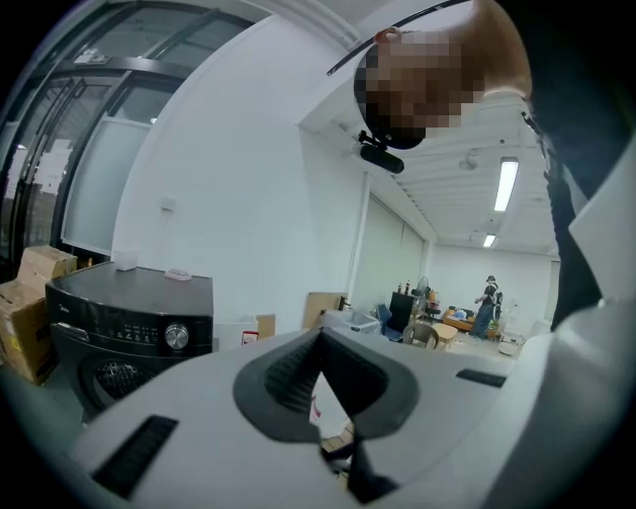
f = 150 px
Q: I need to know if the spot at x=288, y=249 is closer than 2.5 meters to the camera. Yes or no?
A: Yes.
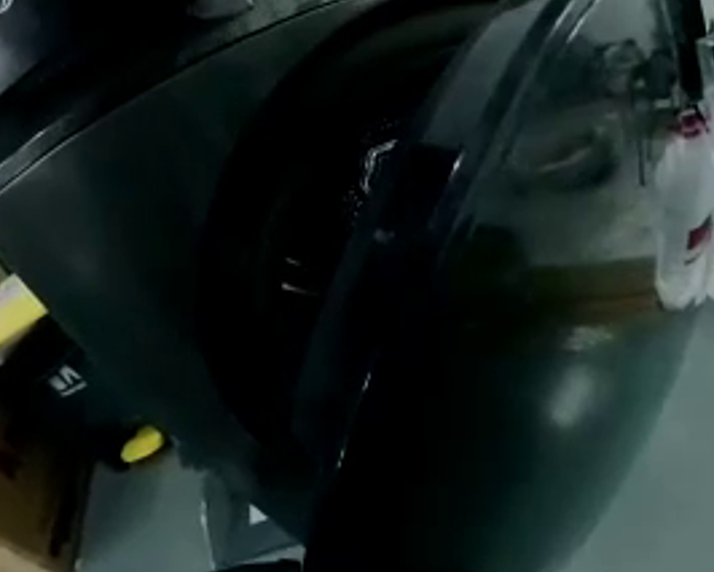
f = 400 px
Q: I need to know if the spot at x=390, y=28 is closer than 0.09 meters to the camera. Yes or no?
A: No.
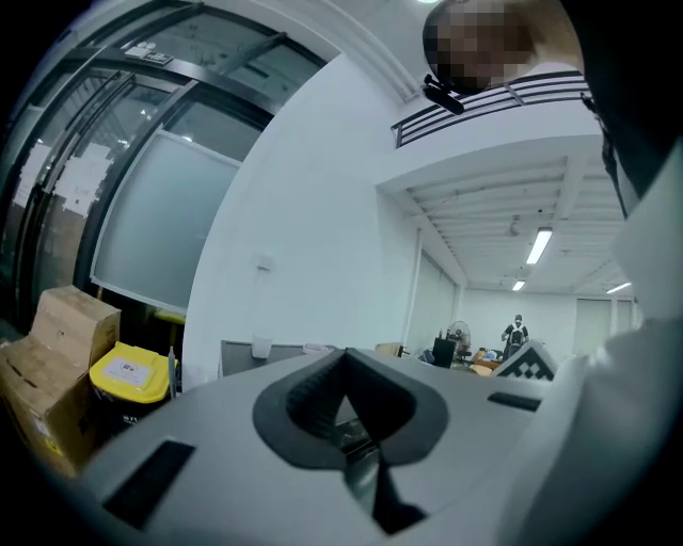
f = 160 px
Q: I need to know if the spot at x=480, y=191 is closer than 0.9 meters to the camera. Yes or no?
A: No.
